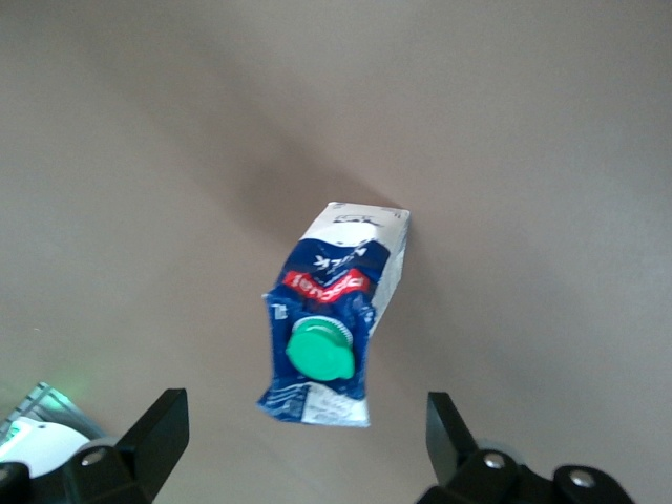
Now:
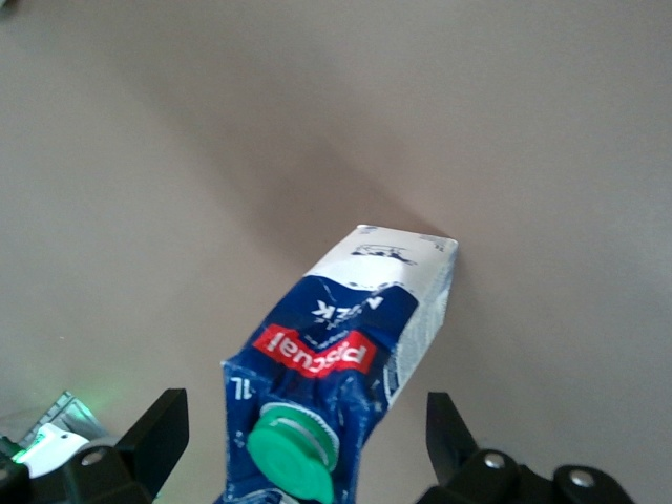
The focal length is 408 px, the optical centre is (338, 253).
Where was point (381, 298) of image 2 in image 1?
[365, 249]
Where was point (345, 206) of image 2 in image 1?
[318, 188]
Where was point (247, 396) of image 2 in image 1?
[284, 317]
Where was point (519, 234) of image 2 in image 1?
[455, 204]
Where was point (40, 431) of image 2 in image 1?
[13, 425]
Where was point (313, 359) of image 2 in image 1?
[323, 292]
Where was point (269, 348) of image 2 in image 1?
[293, 284]
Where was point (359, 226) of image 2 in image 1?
[330, 203]
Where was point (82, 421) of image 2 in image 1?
[58, 410]
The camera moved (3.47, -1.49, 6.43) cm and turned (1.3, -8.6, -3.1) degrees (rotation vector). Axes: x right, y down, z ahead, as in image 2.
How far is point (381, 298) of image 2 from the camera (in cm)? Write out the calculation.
In image 1: (365, 249)
Lens distortion: small
With the camera's turn undone = (365, 249) rotated by (-1.3, 8.6, 3.1) degrees = (428, 261)
Shift in x = 428 − 381 = 47 px
Pixels from centre = 428 − 338 = 90 px
Depth = (focal length × move right − pixels from centre × move ahead) / shift = (408 × 3.47 − 90 × 6.43) / 47 = (1415.76 − 578.7) / 47 = 837.06 / 47 = 17.8 cm
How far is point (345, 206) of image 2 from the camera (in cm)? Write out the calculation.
In image 1: (318, 188)
Lens distortion: small
With the camera's turn undone = (318, 188) rotated by (-1.3, 8.6, 3.1) degrees = (383, 198)
Shift in x = 383 − 345 = 38 px
Pixels from centre = 383 − 338 = 45 px
Depth = (focal length × move right − pixels from centre × move ahead) / shift = (408 × 3.47 − 45 × 6.43) / 38 = (1415.76 − 289.35) / 38 = 1126.41 / 38 = 29.6 cm
